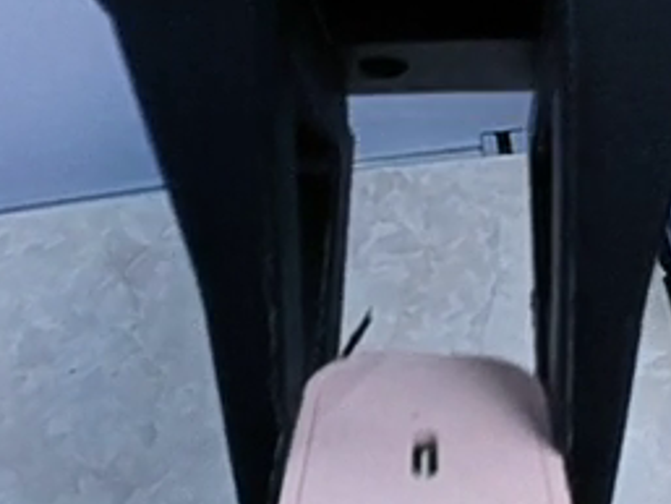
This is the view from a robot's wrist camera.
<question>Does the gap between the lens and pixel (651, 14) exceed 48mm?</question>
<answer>yep</answer>
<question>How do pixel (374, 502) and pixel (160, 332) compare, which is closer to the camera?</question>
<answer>The nearer one is pixel (374, 502).</answer>
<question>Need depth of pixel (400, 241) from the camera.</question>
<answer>499mm from the camera.</answer>
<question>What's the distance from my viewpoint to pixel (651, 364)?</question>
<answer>Maybe 398mm.</answer>
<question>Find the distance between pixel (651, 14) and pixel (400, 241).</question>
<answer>approx 417mm</answer>
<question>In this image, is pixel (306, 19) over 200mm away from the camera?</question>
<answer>nope</answer>
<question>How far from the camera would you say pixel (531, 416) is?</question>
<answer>Approximately 93mm.</answer>
